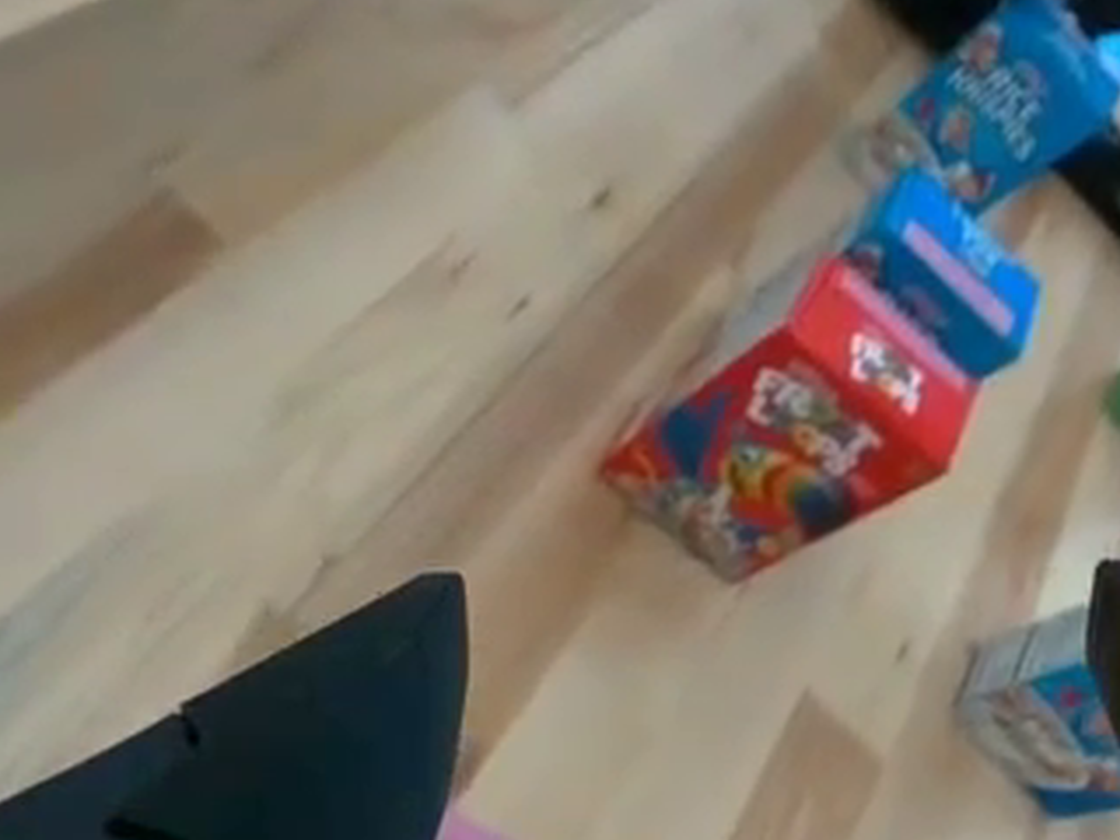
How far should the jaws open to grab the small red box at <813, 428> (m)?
Just about 0.076 m.

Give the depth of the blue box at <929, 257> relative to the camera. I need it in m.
It's 0.407 m away.

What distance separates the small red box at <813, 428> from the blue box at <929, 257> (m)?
~0.084 m

